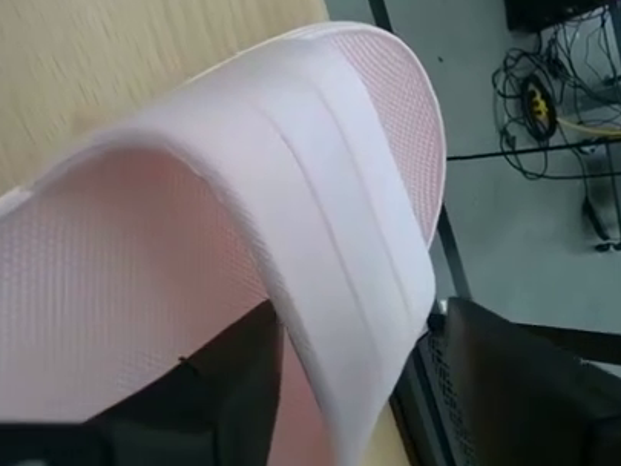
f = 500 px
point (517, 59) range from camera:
80 in
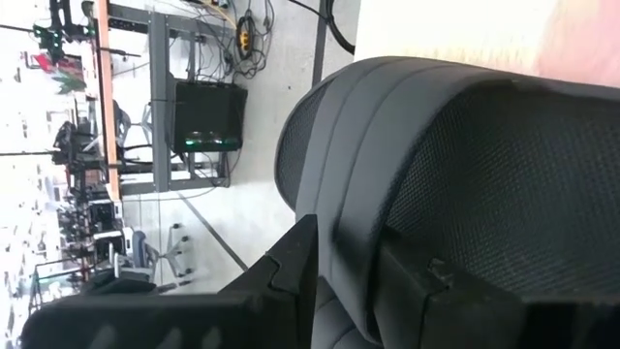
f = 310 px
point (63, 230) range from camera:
153 in
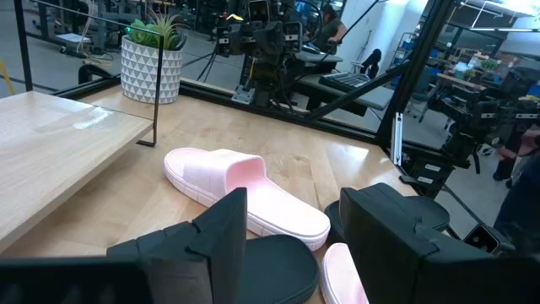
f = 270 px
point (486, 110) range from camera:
27 in
